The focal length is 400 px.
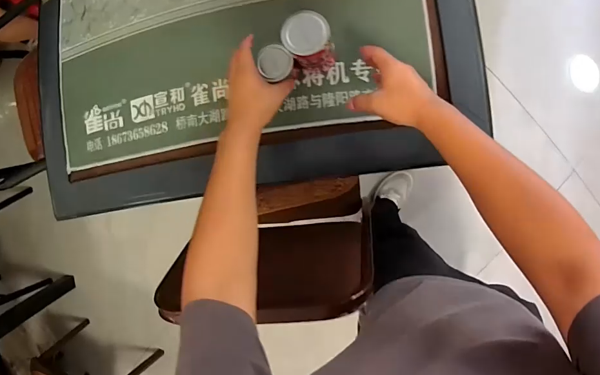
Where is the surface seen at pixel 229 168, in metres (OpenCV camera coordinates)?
(-0.088, -0.025, 0.489)

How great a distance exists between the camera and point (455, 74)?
0.634 metres

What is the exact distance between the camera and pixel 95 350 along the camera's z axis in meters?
1.770

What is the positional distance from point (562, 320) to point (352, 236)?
47.0cm

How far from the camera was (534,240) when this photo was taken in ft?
1.027

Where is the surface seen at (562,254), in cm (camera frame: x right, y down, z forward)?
(22.7, 5.6, 28.6)

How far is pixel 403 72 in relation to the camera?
47.7cm

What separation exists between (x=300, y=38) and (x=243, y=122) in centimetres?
13.6

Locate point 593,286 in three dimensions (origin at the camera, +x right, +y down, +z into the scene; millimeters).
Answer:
(244, 80, 257)

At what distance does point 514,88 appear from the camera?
51.48 inches

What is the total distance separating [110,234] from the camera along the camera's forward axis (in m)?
1.856

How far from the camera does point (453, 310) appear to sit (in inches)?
18.11

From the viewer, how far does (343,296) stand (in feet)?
1.978

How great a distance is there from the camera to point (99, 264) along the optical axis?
1.845 m
